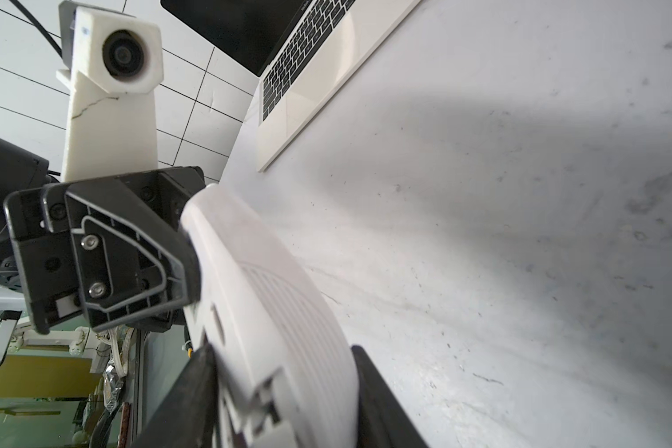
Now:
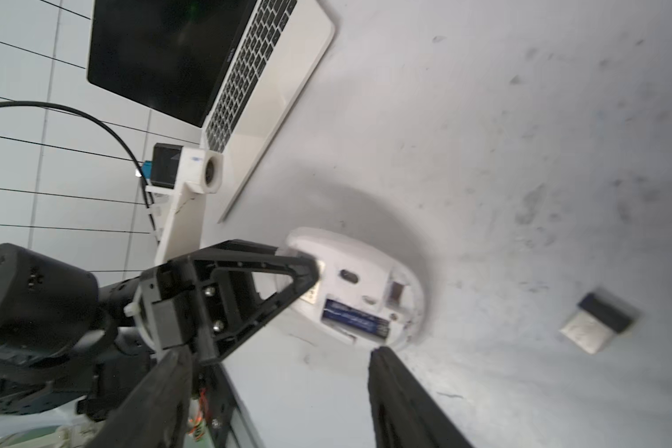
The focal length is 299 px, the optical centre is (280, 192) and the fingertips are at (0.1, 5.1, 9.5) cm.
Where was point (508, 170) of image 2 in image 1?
[631, 149]
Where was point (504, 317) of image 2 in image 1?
[581, 311]
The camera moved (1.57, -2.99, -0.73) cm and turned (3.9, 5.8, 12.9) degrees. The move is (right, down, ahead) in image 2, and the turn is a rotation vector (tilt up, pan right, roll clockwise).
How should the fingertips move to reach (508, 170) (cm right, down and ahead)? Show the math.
In image 1: (631, 149)
Lens distortion: small
With the camera's turn undone = (631, 149) rotated by (-3.9, -5.8, -12.9) degrees = (549, 107)
Disparity in y = 107 - 170 = -63 px
Pixels from centre = 107 - 192 = -85 px
Depth = (focal length · move down - pixels from centre · move ahead) / disparity = (299 · (-2.99) - (-85) · (-0.73)) / (-63) = (-894.01 - 62.05) / (-63) = -956.06 / (-63) = 15.2 cm
Right of the camera = (x - centre x) · depth / focal length = (508 - 280) · 15.2 / 299 = 11.6 cm
Down from the camera = (y - centre y) · depth / focal length = (170 - 192) · 15.2 / 299 = -1.1 cm
From the fingertips = (right, down, depth) - fingertips = (11.6, -1.1, 15.2) - (0.1, 5.1, 9.5) = (11.5, -6.2, 5.7) cm
Between the fingers? no
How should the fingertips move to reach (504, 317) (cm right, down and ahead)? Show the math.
In image 1: (581, 311)
Lens distortion: small
With the camera's turn undone = (581, 311) rotated by (-3.9, -5.8, -12.9) degrees = (550, 260)
Disparity in y = 260 - 317 = -57 px
Pixels from centre = 260 - 192 = 68 px
Depth = (focal length · move down - pixels from centre · move ahead) / disparity = (299 · (-2.99) - 68 · (-0.73)) / (-57) = (-894.01 - (-49.64)) / (-57) = -844.37 / (-57) = 14.8 cm
Right of the camera ≈ 11.2 cm
Down from the camera ≈ 5.8 cm
From the fingertips = (right, down, depth) - fingertips = (11.2, 5.8, 14.8) - (0.1, 5.1, 9.5) = (11.1, 0.7, 5.3) cm
Between the fingers? no
